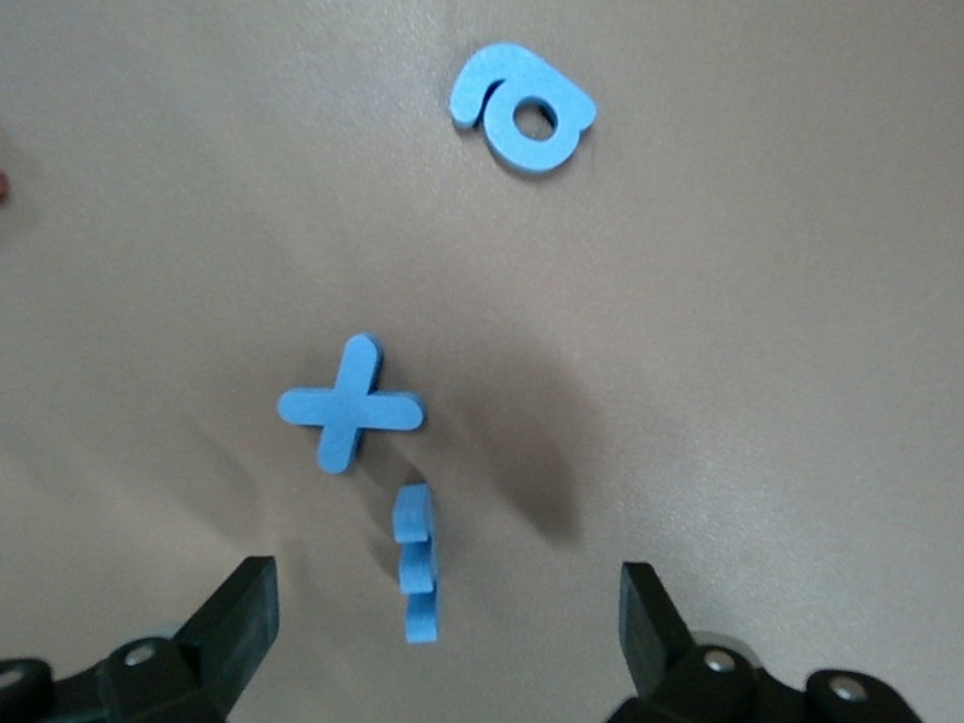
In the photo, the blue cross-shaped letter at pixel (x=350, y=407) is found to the left of the gripper.
